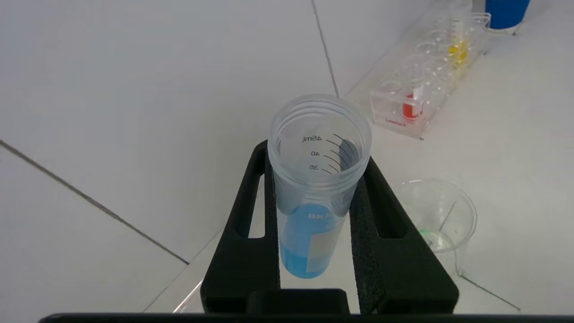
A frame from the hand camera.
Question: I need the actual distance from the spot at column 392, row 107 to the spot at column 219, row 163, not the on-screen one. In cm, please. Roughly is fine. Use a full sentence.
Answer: The straight-line distance between the spot at column 392, row 107 and the spot at column 219, row 163 is 28 cm.

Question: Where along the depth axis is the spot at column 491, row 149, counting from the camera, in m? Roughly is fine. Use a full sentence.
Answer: Measured from the camera, the spot at column 491, row 149 is 0.42 m away.

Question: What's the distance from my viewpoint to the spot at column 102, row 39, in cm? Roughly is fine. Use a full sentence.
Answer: The spot at column 102, row 39 lies at roughly 28 cm from the camera.

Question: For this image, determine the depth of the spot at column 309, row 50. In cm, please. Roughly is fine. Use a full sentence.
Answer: The distance from the camera to the spot at column 309, row 50 is 47 cm.

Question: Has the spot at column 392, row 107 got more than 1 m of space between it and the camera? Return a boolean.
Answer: False

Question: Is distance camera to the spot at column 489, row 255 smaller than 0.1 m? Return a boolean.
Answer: False

